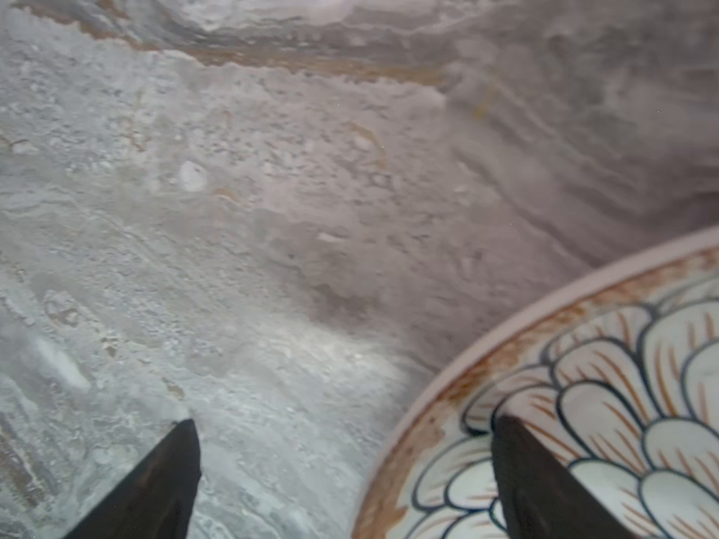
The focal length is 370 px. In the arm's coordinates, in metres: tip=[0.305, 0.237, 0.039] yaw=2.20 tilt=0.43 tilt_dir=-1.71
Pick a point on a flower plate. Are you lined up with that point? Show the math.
Flower plate: pixel (668, 391)
Where the gripper would land: (370, 381)
Offset right in the image ≈ 0.077 m
Offset up in the image ≈ 0.013 m, ignoring height (the point only appears below the landing spot because of the viewpoint)
Image right, in the arm's axes = (cos(yaw), sin(yaw)) = (cos(2.20), sin(2.20)) = (-0.589, 0.808)
Image up, in the arm's axes = (-sin(yaw), cos(yaw)) = (-0.808, -0.589)
Move = offset right · image right + offset up · image up = 0.077 · (-0.589, 0.808) + 0.013 · (-0.808, -0.589) = (-0.056, 0.055) m
Goal = tip + move = (0.305, 0.237) + (-0.056, 0.055) = (0.249, 0.292) m
Length of the move = √((-0.056)² + 0.055²) = 0.078 m
Lined up (within 0.02 m)? 0.078 ≥ 0.02, so no
